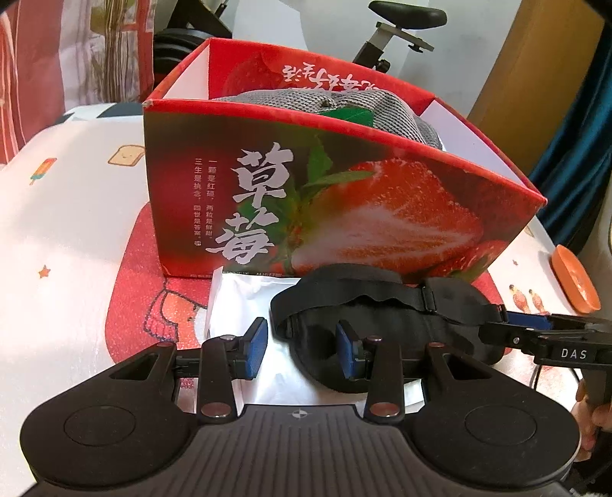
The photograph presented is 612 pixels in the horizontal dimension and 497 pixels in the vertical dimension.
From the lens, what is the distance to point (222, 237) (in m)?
0.16

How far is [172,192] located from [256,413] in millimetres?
115

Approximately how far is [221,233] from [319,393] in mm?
106

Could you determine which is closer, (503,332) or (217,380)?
(217,380)

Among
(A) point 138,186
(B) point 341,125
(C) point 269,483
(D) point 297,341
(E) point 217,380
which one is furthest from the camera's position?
(A) point 138,186

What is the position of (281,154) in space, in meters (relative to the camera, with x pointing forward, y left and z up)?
(0.127, 0.009, 0.047)

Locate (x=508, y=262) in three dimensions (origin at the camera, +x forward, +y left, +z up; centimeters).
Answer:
(31.8, -28.5, -0.9)

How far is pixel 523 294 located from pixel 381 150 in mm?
307

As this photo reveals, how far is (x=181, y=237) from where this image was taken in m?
0.16

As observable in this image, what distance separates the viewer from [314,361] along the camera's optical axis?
14.6cm

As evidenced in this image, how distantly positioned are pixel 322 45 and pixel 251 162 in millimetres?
1042

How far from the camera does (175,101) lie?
9.8 centimetres

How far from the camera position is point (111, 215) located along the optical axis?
20.7 centimetres

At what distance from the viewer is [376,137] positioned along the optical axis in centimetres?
12.5

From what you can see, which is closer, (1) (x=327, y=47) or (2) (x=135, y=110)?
(2) (x=135, y=110)

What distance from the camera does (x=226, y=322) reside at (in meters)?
0.16

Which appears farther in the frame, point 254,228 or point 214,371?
point 254,228

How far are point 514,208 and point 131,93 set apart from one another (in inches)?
29.21

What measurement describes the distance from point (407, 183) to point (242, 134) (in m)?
0.09

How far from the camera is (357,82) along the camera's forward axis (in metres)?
0.29

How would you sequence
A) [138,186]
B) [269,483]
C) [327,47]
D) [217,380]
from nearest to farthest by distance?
[269,483], [217,380], [138,186], [327,47]

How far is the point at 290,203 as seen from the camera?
0.15m

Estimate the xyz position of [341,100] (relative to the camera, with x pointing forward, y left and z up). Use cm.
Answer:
(26.9, -4.3, 16.5)
